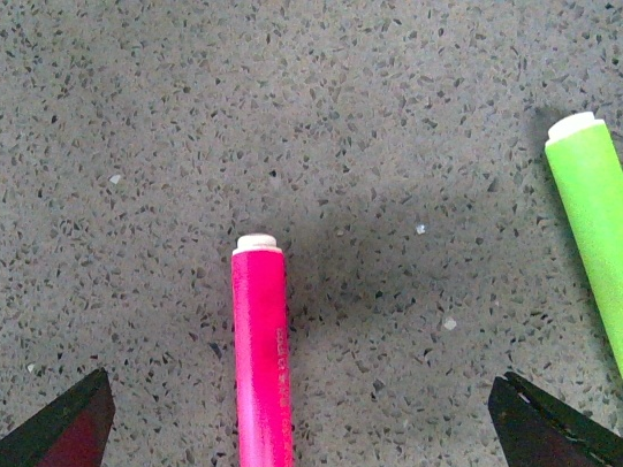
distance left right from fingers to the green marker @ (587, 217), in centimetres? From here, 8.2 cm right.
How far ahead along the tool axis is the green marker @ (587, 217) from the TCP, in centimetres? Estimated 3.9 cm.
What vertical jog, in the tool frame, puts the fingertips in line with the green marker @ (587, 217), in centimetres? 2.3 cm up in the tool frame.
